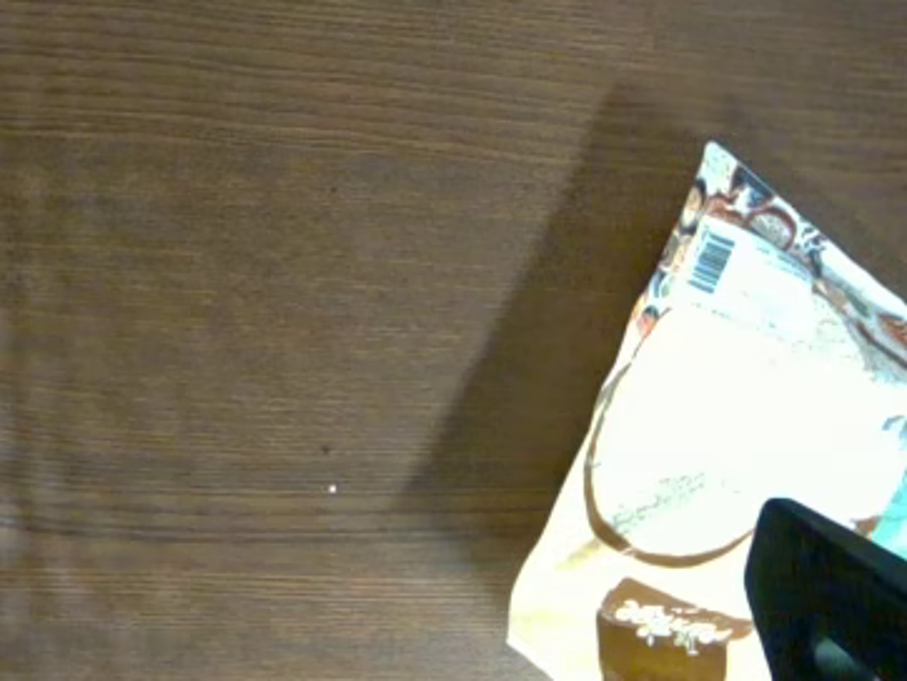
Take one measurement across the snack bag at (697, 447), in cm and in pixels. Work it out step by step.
True size ≈ 11.8 cm
Edges: (598, 403), (868, 524)
Apparent size = √((868 - 598)² + (524 - 403)²) = 296 px
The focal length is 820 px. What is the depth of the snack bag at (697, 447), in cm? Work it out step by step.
Depth = focal length · true size / apparent size = 820 · 11.8 / 296 = 32.7 cm
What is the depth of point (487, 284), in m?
0.34
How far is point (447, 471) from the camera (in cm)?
34.0
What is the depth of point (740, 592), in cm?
32.2
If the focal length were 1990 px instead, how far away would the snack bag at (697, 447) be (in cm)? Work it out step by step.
Depth = focal length · true size / apparent size = 1990 · 11.8 / 296 = 79.3 cm
